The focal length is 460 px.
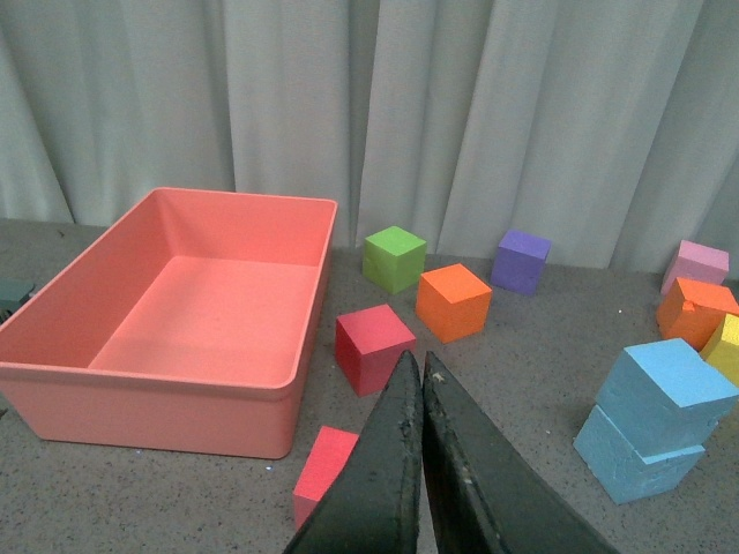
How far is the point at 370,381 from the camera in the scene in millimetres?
448

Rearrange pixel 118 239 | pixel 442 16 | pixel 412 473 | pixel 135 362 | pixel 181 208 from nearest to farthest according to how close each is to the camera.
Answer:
pixel 412 473 → pixel 135 362 → pixel 118 239 → pixel 442 16 → pixel 181 208

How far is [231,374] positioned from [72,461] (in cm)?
14.9

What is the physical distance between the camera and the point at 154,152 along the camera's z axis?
0.626 meters

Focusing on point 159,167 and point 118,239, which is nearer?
point 118,239

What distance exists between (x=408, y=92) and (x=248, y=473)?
46.5 centimetres

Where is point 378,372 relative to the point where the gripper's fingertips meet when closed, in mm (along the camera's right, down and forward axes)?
(-1, 67, 343)

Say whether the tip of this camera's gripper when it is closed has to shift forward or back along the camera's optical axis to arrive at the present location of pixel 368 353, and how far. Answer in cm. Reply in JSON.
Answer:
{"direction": "forward", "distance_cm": 32.2}

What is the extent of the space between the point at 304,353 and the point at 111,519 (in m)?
0.186

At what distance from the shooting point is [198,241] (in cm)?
63.1

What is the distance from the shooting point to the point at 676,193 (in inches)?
24.93

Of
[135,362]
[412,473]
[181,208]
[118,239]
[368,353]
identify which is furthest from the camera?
[181,208]

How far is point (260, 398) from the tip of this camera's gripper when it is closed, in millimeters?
257

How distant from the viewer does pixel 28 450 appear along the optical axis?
0.382 m

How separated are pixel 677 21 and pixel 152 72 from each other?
622 millimetres

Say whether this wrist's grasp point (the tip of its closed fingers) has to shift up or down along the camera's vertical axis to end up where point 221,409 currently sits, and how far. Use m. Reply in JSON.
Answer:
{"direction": "down", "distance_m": 0.076}

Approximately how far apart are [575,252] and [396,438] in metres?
0.688

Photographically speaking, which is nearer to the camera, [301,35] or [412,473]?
[412,473]

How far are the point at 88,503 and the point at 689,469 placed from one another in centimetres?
47.8

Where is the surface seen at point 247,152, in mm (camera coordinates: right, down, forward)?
(-168, -182, 638)

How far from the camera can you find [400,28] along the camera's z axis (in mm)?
529

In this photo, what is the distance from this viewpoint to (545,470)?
15.75 inches

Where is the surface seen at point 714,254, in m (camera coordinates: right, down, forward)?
(0.474, -0.040, 0.626)

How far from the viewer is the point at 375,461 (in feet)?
0.220

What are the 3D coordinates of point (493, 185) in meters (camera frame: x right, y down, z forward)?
(0.171, -0.135, 0.632)

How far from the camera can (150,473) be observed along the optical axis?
372 millimetres

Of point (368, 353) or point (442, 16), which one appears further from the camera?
point (442, 16)
